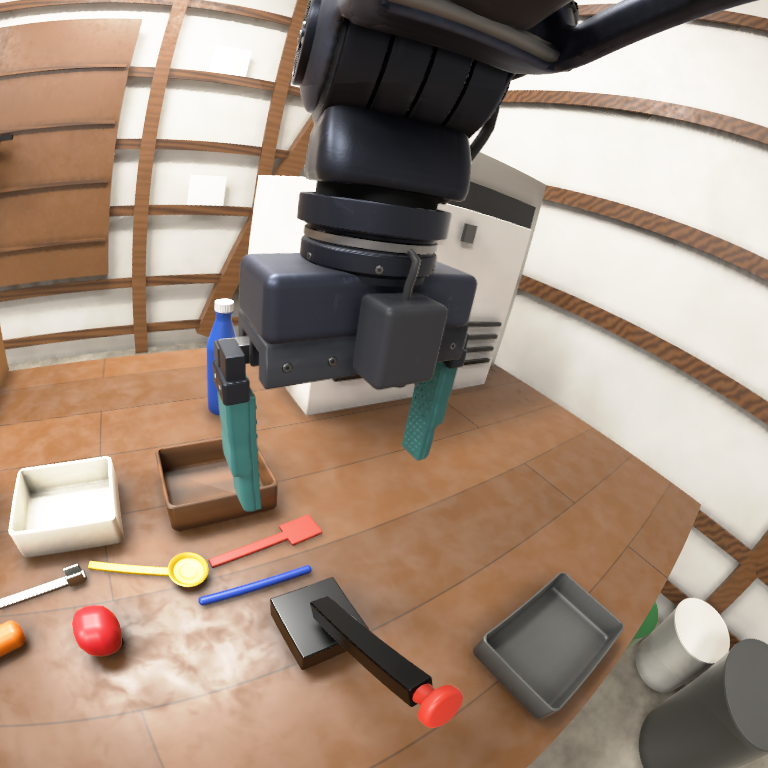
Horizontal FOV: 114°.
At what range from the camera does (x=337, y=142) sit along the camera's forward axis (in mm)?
120

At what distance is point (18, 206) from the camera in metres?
1.41

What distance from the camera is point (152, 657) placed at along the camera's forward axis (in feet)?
0.92

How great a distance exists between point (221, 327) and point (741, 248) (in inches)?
62.83

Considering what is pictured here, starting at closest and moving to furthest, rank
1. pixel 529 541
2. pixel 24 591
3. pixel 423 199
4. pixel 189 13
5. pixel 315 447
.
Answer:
pixel 423 199, pixel 24 591, pixel 529 541, pixel 315 447, pixel 189 13

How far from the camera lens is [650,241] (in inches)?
46.82

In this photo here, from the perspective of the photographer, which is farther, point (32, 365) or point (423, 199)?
point (32, 365)

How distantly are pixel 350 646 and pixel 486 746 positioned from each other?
0.20 meters

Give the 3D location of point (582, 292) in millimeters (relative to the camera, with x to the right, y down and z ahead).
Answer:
(861, -397, 1485)

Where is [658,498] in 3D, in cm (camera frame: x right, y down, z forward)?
(64.2, 26.8, 71.2)

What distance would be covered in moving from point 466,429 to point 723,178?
1369 millimetres

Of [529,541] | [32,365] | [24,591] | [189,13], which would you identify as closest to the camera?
[24,591]

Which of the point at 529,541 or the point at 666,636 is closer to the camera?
the point at 529,541

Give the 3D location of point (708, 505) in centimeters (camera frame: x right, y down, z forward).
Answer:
(127.7, 47.8, 108.0)

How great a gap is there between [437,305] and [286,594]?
361 mm

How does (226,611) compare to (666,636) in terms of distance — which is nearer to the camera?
(226,611)

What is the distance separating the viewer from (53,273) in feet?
5.77

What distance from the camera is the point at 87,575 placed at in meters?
0.33

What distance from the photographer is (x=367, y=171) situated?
0.12 metres

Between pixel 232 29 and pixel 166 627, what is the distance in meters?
3.11

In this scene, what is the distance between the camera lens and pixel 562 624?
0.41 metres

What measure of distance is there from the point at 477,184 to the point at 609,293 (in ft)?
3.06

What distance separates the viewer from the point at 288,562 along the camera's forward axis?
44.9cm
